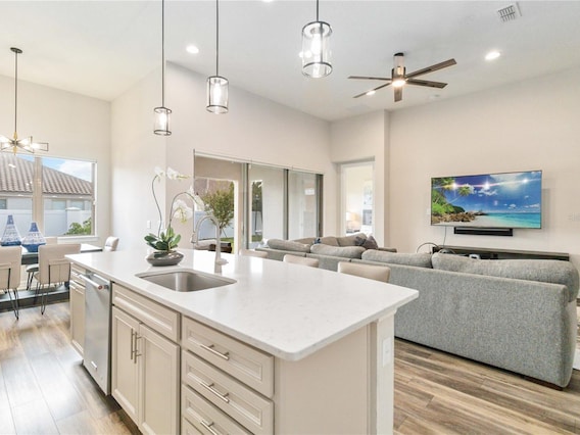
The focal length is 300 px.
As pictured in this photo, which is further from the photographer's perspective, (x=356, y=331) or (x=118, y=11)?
(x=118, y=11)

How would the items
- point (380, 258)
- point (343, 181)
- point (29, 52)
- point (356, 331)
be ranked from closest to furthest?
1. point (356, 331)
2. point (380, 258)
3. point (29, 52)
4. point (343, 181)

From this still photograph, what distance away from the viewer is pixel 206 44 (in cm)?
391

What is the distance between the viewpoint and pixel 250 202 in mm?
5793

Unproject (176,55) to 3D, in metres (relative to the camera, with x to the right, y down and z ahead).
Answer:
(-1.61, -2.27, 4.17)

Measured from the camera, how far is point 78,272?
2424mm

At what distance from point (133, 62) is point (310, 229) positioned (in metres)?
4.67

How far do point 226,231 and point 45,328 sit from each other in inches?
122

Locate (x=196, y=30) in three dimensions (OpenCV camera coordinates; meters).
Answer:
(-1.13, -2.25, 3.58)

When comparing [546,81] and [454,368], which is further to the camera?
[546,81]

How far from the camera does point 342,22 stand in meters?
3.52

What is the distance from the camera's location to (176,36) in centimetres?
370

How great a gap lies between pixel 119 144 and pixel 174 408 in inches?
211

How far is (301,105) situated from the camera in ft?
20.6

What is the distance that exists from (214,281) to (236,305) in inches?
27.2

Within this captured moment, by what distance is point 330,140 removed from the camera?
24.3 feet

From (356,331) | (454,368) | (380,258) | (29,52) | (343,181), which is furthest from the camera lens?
(343,181)

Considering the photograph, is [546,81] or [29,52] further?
[546,81]

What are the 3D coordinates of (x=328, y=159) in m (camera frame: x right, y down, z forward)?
(0.91, -1.39, 7.33)

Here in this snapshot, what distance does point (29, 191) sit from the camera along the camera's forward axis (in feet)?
16.4

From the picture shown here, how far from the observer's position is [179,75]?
4477mm

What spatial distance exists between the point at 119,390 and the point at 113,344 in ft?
0.92

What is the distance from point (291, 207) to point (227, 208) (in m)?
1.55
